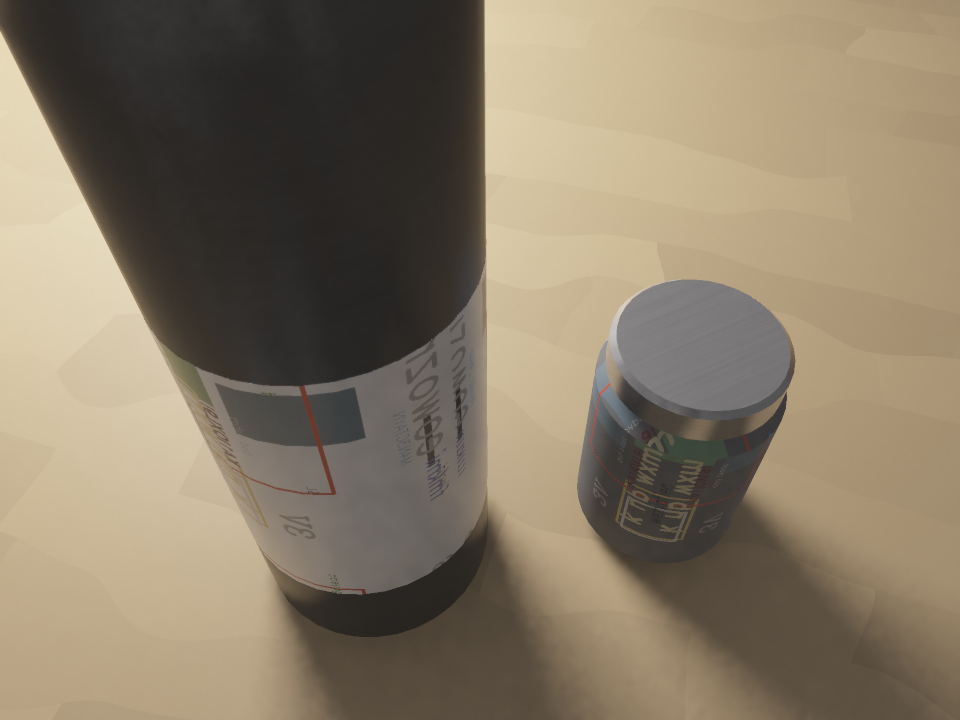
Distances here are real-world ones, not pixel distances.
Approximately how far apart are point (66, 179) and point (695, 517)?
1.304 ft

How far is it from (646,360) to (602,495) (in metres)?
0.068

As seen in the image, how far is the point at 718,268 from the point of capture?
0.418 meters

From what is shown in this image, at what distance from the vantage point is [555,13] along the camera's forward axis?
0.579 meters

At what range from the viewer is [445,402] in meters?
0.210

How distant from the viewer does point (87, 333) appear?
1.293 feet

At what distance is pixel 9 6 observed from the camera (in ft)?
0.409

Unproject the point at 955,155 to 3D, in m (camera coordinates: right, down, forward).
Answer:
(0.278, -0.119, 0.474)

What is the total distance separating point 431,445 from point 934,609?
0.706 feet

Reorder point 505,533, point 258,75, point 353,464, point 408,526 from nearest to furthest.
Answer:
point 258,75 → point 353,464 → point 408,526 → point 505,533

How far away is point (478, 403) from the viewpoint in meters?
0.234

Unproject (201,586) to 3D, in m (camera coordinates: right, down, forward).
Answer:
(-0.107, 0.087, 0.313)

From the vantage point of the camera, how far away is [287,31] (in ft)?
0.389

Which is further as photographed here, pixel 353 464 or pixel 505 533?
pixel 505 533

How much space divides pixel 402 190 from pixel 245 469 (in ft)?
0.335

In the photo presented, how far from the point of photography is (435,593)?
0.288 metres

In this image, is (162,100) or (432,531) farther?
(432,531)
